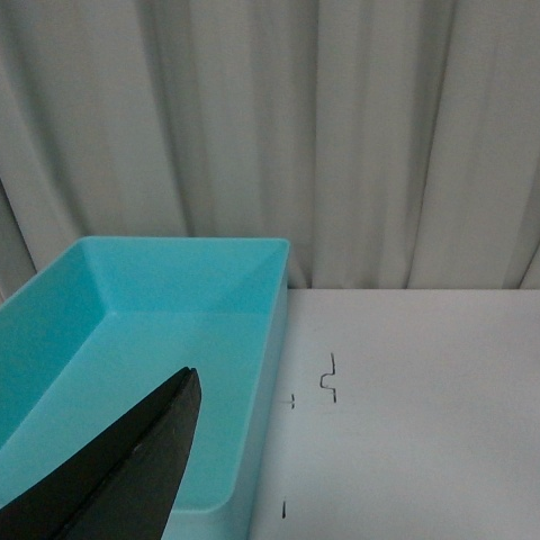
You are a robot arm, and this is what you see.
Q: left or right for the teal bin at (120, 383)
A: Pretty sure it's left.
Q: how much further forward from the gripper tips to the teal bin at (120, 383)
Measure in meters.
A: The teal bin at (120, 383): 0.259 meters.
